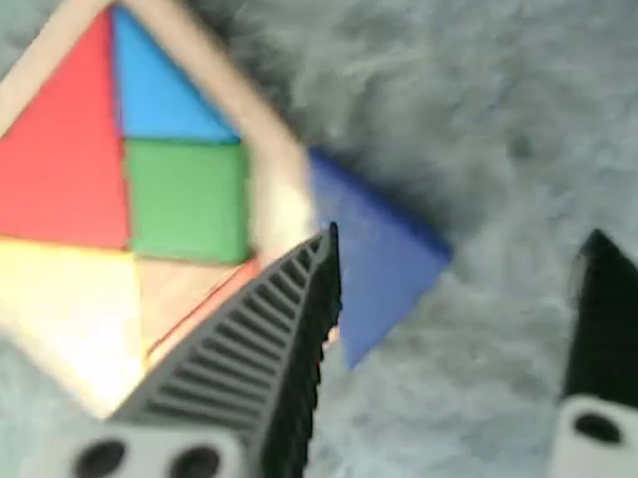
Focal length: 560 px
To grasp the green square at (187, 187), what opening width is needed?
3.5 cm
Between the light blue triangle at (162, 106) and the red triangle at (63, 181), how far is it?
4.1 cm
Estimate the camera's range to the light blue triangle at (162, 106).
15.6 cm
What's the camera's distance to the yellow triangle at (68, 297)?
17.9 cm
